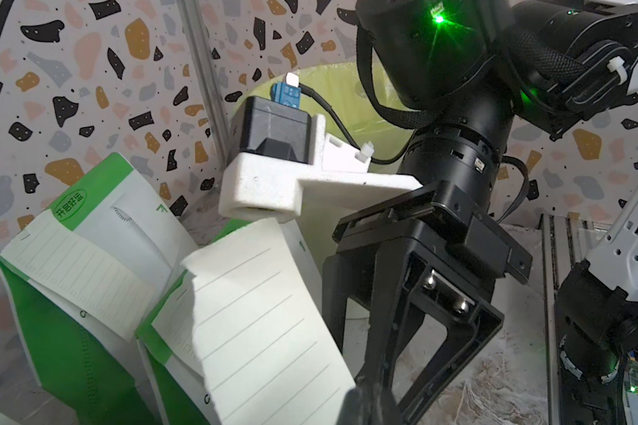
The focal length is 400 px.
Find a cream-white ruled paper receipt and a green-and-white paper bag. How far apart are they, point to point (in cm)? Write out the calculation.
Cream-white ruled paper receipt: pixel (48, 252), depth ≈ 38.3 cm
Green-and-white paper bag: pixel (130, 237), depth ≈ 48.1 cm
Gap across the image ≈ 2.0 cm
Depth gap = 48.1 - 38.3 = 9.8 cm
Total distance = sqrt(gap across the image^2 + depth gap^2) = sqrt(2.0^2 + 9.8^2) = 10.0 cm
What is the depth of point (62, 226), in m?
0.41
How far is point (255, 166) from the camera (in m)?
0.15
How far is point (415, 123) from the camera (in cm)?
23.5
